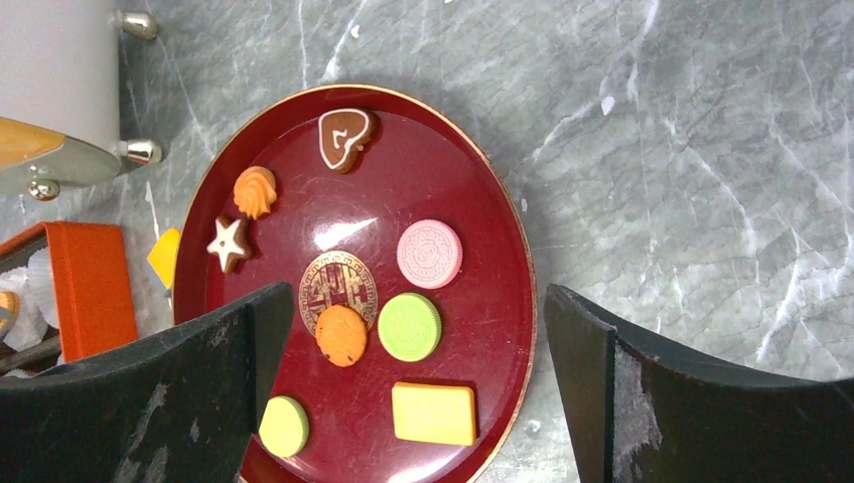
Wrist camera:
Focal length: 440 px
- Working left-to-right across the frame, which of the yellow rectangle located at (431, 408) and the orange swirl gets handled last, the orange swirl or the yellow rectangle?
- The yellow rectangle
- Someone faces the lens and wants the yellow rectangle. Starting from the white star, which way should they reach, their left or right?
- Left
